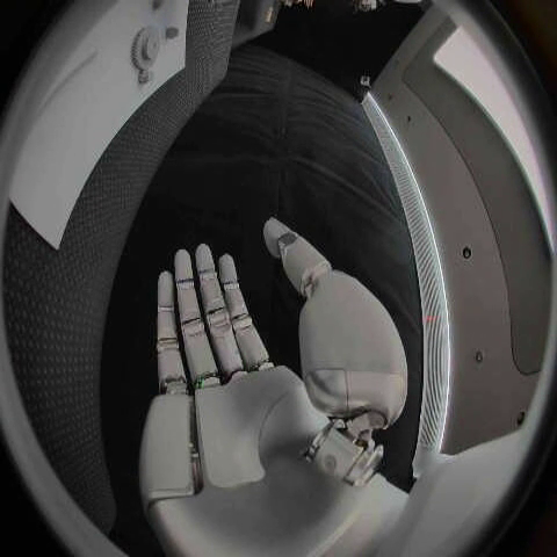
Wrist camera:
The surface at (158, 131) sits 219 millimeters from the camera.
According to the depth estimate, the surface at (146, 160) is 216 millimeters from the camera.
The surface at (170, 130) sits 261 millimeters from the camera.
